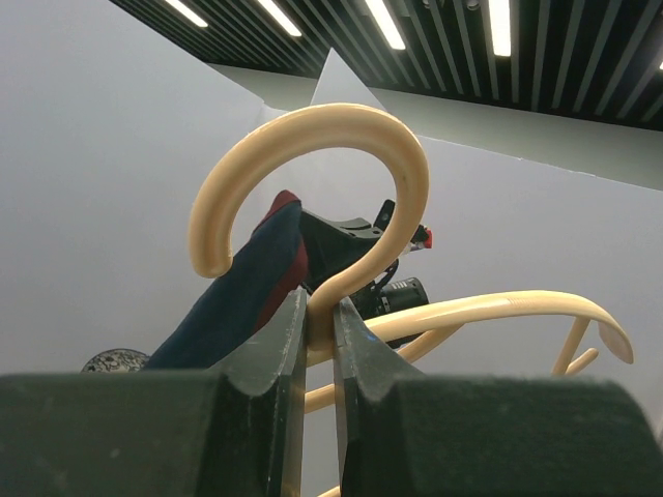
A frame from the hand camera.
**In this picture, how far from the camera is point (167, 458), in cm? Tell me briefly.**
Depth: 3.0 cm.

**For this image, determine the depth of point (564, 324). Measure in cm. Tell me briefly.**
Roughly 75.3 cm from the viewpoint.

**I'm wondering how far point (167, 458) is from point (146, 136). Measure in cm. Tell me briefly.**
They're about 92.8 cm apart.

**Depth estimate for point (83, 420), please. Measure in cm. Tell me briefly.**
Roughly 3.2 cm from the viewpoint.

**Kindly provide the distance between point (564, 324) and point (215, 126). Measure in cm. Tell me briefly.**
Best guess: 87.2 cm.

